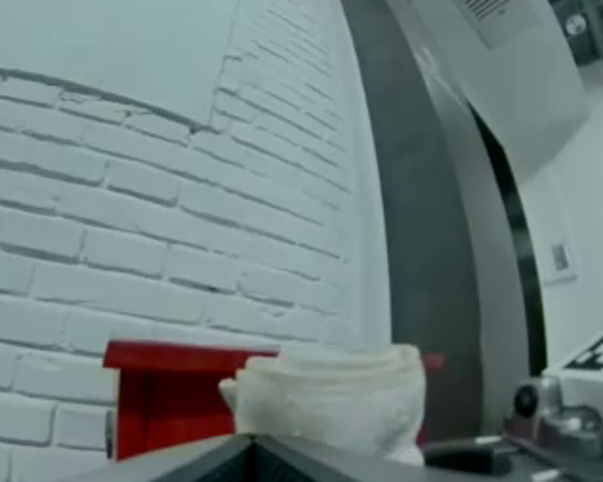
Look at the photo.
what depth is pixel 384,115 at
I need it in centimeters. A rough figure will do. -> Estimated at 79 cm.
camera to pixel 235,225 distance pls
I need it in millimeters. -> Maybe 541 mm.
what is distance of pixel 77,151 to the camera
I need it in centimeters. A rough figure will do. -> 40 cm.
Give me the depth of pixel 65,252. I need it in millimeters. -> Estimated at 336 mm.
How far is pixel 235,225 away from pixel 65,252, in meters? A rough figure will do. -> About 0.30 m apart.
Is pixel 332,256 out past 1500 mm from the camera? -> No
